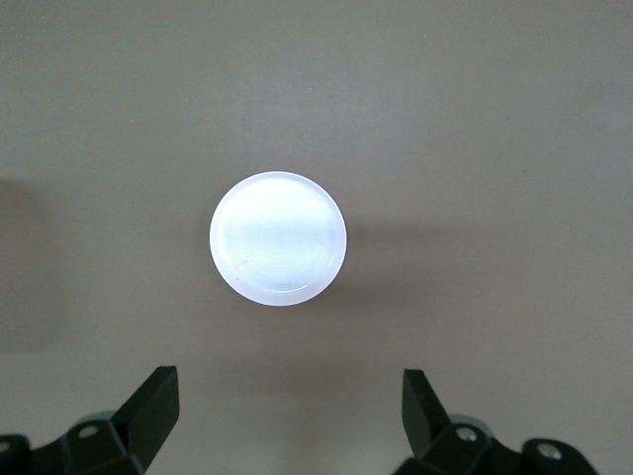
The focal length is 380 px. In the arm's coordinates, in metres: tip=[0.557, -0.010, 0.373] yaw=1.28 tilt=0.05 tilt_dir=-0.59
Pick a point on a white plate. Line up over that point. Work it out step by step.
White plate: at (279, 237)
Where the gripper would land: (312, 238)
Gap right in the image ~ -0.045 m
Gap up in the image ~ 0.002 m
Image right, in the arm's axes = (cos(yaw), sin(yaw)) = (cos(1.28), sin(1.28)) = (0.287, 0.958)
Image up, in the arm's axes = (-sin(yaw), cos(yaw)) = (-0.958, 0.287)
Move = gap right * image right + gap up * image up = -0.045 * (0.287, 0.958) + 0.002 * (-0.958, 0.287) = (-0.015, -0.043) m
Goal = tip + move = (0.557, -0.010) + (-0.015, -0.043) = (0.542, -0.053) m
Length of the move = sqrt((-0.015)**2 + (-0.043)**2) = 0.046 m
Lined up before the move (within 0.02 m)? 0.046 >= 0.02, so no
